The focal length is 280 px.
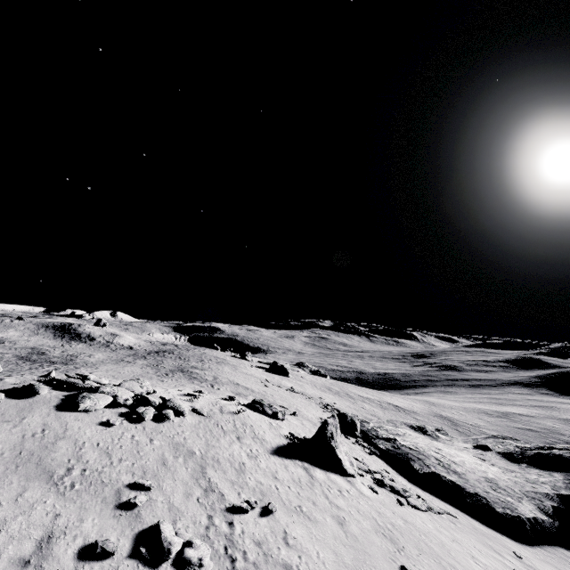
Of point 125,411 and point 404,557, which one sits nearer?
point 404,557

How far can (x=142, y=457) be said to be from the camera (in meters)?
12.2

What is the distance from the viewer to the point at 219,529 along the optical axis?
1003 cm

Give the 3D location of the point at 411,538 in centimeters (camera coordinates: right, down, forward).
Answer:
(610, 1218, 1370)

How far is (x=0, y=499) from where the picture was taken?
27.6ft

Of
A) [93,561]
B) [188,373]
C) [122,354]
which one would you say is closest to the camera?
[93,561]

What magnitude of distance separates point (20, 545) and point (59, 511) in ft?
4.09

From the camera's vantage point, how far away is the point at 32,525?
26.3ft

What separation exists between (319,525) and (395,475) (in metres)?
15.2

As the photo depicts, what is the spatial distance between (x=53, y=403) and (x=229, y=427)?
30.7ft

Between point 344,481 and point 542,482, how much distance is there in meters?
23.5

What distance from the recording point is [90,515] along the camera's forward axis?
891 cm

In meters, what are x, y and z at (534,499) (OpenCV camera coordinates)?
(20.70, 17.74, 23.61)

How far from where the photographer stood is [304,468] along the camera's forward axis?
53.4 ft

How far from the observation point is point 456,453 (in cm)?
3014

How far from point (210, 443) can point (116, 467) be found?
16.9 feet

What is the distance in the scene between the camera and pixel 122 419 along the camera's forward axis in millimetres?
14523

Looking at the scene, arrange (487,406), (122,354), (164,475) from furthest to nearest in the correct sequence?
(487,406), (122,354), (164,475)

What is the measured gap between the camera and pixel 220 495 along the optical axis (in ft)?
38.4

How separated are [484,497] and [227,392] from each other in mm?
24555

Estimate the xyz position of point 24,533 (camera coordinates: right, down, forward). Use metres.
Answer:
(-7.06, 6.75, 7.73)

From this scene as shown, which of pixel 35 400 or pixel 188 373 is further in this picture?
pixel 188 373

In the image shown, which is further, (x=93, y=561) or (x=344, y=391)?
(x=344, y=391)
